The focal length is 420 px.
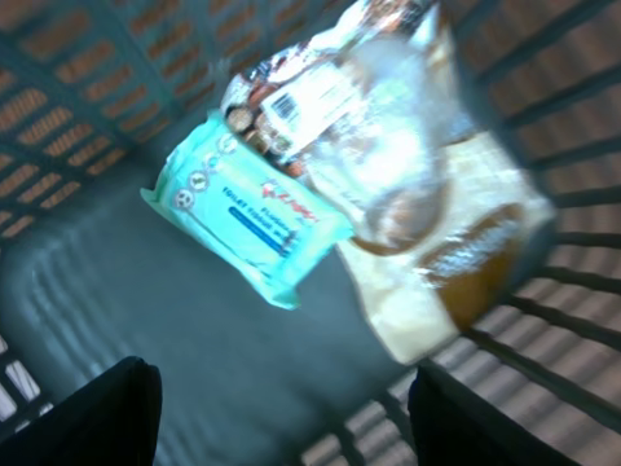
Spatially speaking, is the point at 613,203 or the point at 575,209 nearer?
the point at 613,203

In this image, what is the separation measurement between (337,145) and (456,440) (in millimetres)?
216

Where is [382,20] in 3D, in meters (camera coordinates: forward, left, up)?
(0.262, -0.044, 0.131)

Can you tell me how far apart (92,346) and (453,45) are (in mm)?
319

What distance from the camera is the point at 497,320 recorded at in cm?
27.7

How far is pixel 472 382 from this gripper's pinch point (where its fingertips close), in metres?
0.181

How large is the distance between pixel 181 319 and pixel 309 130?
15.6cm

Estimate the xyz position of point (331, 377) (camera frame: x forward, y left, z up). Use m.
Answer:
(0.294, -0.014, -0.100)

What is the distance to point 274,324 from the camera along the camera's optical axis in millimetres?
295

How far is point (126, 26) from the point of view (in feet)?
0.618

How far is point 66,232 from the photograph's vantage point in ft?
0.915

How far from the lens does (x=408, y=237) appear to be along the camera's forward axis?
0.895ft

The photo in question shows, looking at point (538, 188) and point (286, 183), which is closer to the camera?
point (286, 183)

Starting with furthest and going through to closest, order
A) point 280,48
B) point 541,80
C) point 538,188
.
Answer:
1. point 538,188
2. point 280,48
3. point 541,80

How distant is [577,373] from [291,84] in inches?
8.71

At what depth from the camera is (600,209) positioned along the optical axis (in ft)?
0.881

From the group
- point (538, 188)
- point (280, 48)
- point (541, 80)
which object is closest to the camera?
point (541, 80)

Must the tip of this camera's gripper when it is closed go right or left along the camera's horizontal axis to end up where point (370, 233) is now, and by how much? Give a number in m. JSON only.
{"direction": "right", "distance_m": 0.046}

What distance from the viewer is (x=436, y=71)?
26.0 centimetres

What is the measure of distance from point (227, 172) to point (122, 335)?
0.136 metres

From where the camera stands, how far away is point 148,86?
0.773 feet

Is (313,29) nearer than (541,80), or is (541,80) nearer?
(541,80)

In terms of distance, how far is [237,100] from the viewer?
0.904 feet

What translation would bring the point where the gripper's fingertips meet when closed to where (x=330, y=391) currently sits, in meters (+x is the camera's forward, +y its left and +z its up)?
(0.198, -0.021, -0.076)

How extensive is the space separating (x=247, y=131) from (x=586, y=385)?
0.751 feet

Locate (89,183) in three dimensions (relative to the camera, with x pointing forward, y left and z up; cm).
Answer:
(27.9, 15.2, 3.4)

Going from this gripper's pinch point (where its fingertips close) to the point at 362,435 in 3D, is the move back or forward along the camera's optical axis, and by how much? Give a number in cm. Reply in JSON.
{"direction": "forward", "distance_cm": 16.5}
